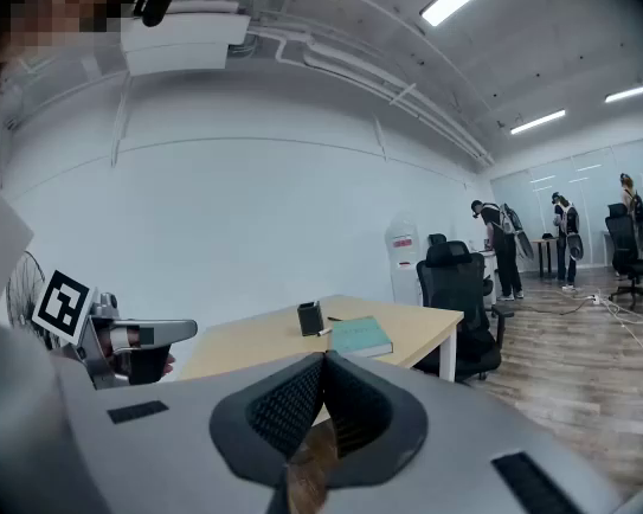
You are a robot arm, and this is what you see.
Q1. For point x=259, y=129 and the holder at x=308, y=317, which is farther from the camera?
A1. I'd go with point x=259, y=129.

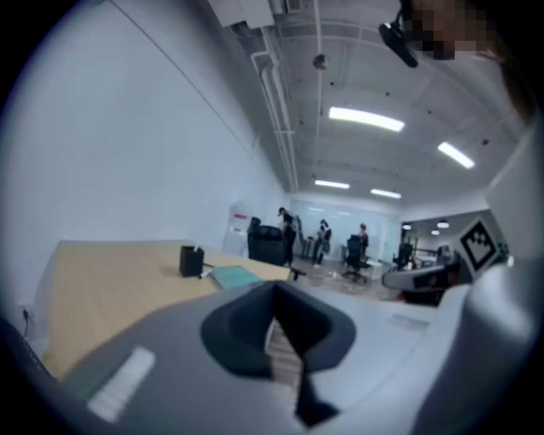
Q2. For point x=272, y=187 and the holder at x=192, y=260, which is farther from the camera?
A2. I'd go with point x=272, y=187.

